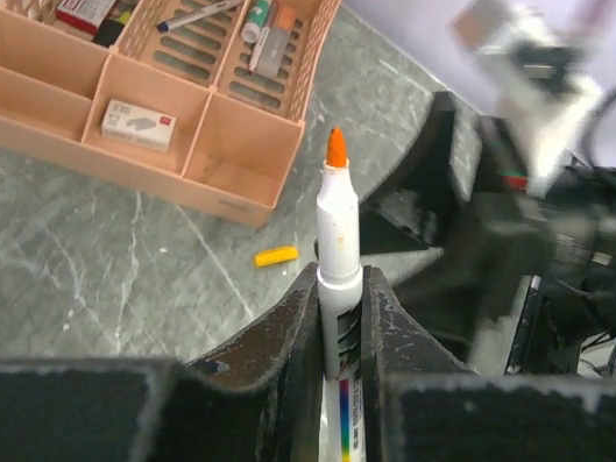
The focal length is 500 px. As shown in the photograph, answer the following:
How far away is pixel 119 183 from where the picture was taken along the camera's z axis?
0.460 meters

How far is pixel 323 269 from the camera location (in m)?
0.111

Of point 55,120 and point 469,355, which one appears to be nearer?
point 469,355

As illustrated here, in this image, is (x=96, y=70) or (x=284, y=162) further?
(x=284, y=162)

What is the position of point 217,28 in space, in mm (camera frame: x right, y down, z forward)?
(-101, -231, 580)

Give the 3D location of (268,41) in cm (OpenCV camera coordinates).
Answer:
(-4.4, -22.0, 58.6)

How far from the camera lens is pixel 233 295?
45.3 cm

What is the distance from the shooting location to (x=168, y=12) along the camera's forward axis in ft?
1.855

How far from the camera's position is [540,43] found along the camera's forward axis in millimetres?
172

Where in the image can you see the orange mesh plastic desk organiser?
[226,180]

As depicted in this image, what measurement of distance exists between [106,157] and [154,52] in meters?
0.163

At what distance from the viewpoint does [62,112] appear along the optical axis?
1.416 ft

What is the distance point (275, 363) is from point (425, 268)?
0.514 feet

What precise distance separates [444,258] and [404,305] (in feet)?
0.097

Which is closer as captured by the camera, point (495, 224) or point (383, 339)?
point (383, 339)

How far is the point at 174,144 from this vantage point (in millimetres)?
464

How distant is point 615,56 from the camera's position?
59.9cm

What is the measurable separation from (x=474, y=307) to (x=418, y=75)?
53.6 centimetres
